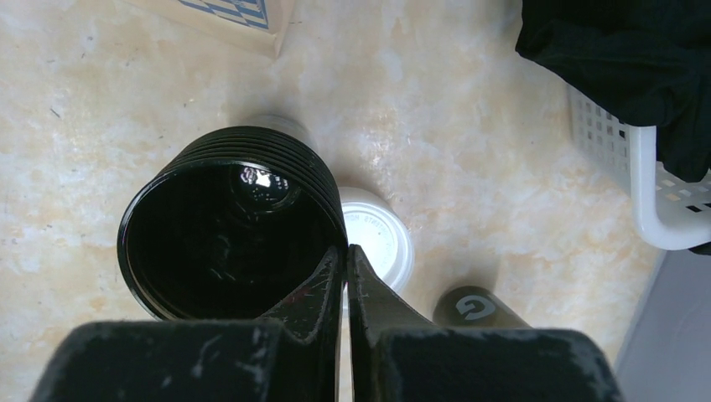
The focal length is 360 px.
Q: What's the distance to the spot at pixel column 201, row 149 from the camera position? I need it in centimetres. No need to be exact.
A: Somewhere near 14 cm.
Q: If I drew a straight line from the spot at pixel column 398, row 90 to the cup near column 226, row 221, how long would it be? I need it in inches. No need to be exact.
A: approx 6 in
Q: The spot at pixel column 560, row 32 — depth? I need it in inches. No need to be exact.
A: It's 7 in away.
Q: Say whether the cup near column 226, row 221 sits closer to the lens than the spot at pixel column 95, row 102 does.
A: Yes.
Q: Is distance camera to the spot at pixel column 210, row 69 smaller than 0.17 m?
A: No.
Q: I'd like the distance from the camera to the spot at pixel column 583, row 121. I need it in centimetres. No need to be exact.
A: It's roughly 27 cm from the lens.
